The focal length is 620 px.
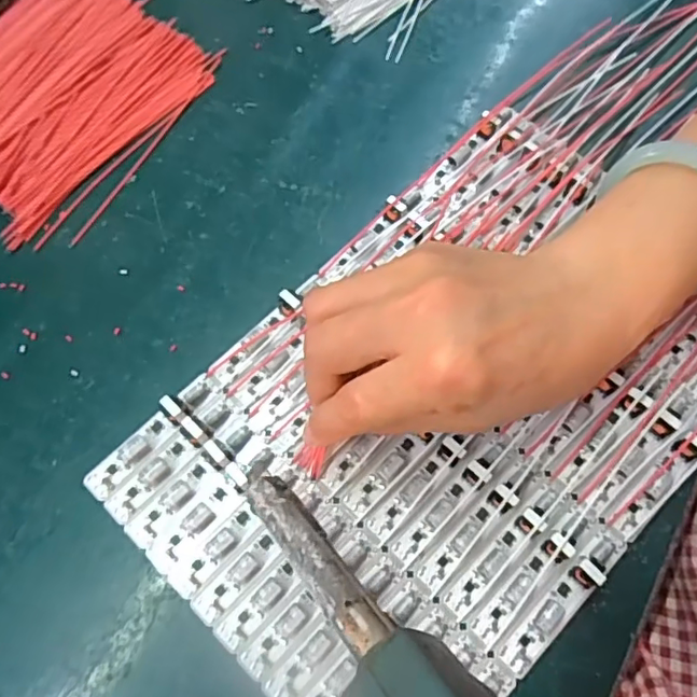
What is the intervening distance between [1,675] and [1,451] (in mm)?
95

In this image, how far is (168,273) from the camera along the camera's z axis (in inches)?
12.59

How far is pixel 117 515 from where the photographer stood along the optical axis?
10.76 inches

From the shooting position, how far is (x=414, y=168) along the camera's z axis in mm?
350

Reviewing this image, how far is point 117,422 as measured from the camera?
291 mm

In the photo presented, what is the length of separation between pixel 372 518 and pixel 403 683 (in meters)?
0.13

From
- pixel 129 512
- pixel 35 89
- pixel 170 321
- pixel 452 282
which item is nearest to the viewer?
pixel 452 282

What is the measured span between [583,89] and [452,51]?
0.08 meters

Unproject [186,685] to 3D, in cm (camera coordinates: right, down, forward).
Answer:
(-6.6, 13.8, 24.7)

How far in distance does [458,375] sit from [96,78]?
280mm

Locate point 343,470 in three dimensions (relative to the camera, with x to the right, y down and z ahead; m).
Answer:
(-0.002, 0.056, 0.280)

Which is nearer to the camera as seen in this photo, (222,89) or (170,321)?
(170,321)

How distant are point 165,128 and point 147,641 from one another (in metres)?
0.27

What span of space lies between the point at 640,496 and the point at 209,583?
0.19m

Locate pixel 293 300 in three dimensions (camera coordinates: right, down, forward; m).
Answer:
(-0.026, -0.023, 0.299)

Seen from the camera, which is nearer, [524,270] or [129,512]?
[524,270]

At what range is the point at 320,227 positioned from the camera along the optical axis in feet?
1.09

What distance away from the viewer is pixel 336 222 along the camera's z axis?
335 mm

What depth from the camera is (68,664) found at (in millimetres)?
252

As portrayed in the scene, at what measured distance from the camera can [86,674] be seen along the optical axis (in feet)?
0.82

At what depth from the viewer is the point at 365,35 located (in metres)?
0.38

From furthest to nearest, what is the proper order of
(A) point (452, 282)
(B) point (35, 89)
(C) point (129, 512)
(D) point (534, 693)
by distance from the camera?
(B) point (35, 89) > (C) point (129, 512) > (D) point (534, 693) > (A) point (452, 282)

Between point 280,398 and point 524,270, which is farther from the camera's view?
point 280,398
